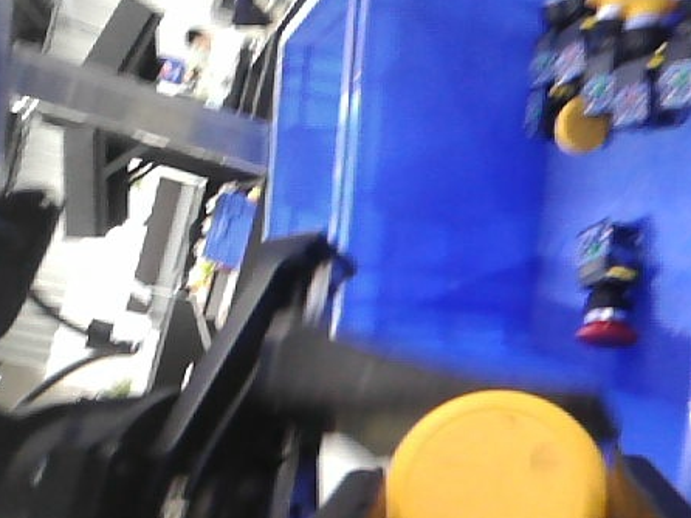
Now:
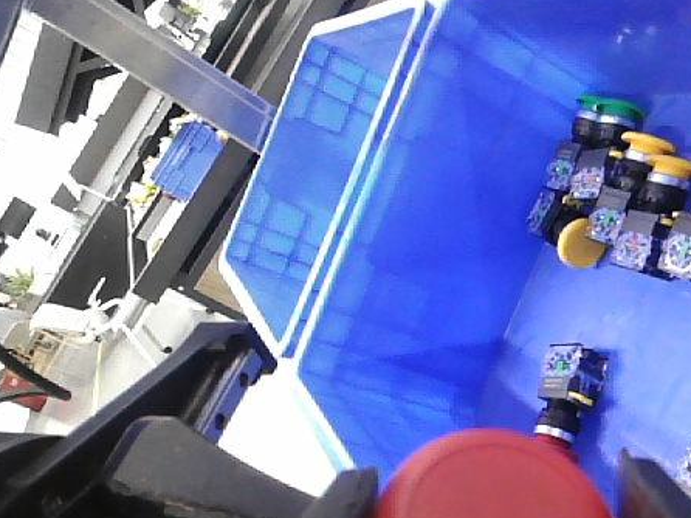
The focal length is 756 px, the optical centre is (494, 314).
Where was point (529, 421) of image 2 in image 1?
[577, 320]
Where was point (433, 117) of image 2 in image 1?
[398, 49]
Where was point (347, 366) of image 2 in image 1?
[388, 321]
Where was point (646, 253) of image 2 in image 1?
[646, 99]
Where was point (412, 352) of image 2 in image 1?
[449, 293]
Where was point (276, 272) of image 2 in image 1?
hidden
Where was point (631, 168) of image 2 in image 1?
[606, 28]
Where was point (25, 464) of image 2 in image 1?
moved
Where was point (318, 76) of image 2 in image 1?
[301, 80]
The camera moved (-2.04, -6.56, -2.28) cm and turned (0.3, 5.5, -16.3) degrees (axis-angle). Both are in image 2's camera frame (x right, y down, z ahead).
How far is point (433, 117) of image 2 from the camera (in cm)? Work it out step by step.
In image 1: (398, 49)
Lens distortion: small
With the camera's turn undone = (398, 49) rotated by (-0.3, -5.5, 16.3) degrees = (404, 23)
Parallax in y = 23 - 117 = -94 px
Pixels from centre = 23 - 314 = -291 px
Depth = (focal length * move down - pixels from centre * move ahead) / parallax = (756 * (-6.56) - (-291) * (-2.28)) / (-94) = (-4959.36 - 663.48) / (-94) = -5622.84 / (-94) = 59.8 cm
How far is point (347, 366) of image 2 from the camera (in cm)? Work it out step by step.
In image 1: (388, 321)
Lens distortion: small
With the camera's turn undone = (388, 321) rotated by (-0.3, -5.5, 16.3) degrees = (316, 284)
Parallax in y = 284 - 366 = -82 px
Pixels from centre = 284 - 314 = -30 px
Depth = (focal length * move down - pixels from centre * move ahead) / parallax = (756 * (-6.56) - (-30) * (-2.28)) / (-82) = (-4959.36 - 68.4) / (-82) = -5027.76 / (-82) = 61.3 cm
